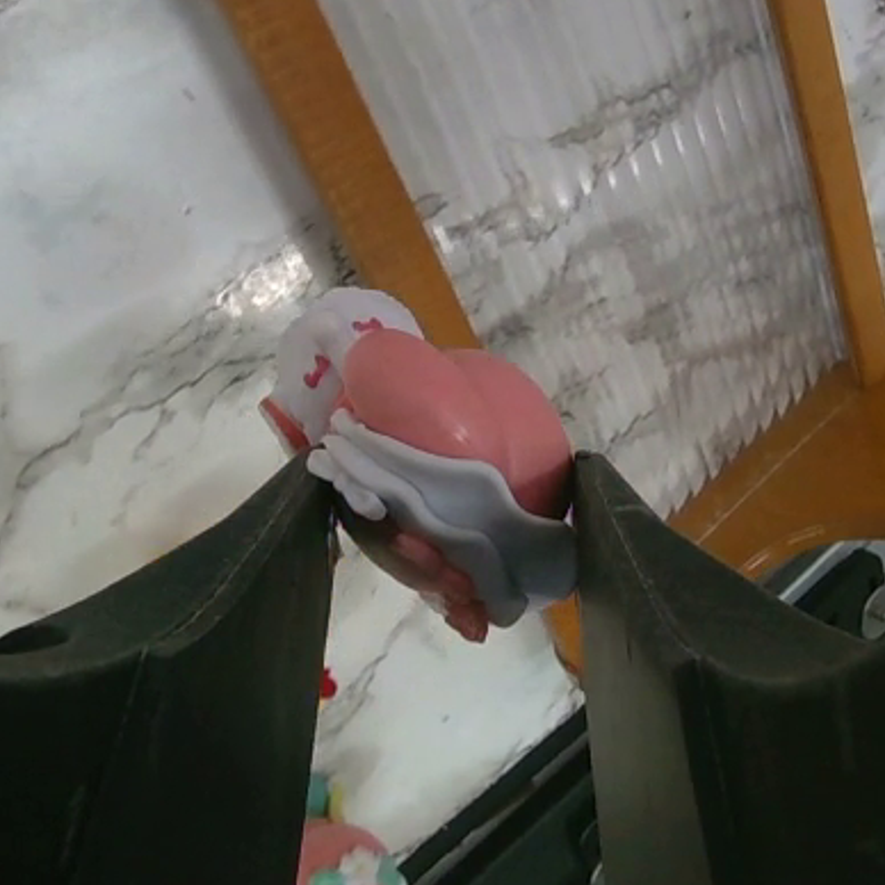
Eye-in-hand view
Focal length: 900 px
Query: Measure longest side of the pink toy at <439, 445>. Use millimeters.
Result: Approx. 64 mm.
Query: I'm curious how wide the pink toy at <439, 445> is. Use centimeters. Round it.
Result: Approx. 3 cm.
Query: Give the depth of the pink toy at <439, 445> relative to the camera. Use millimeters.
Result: Approx. 123 mm.
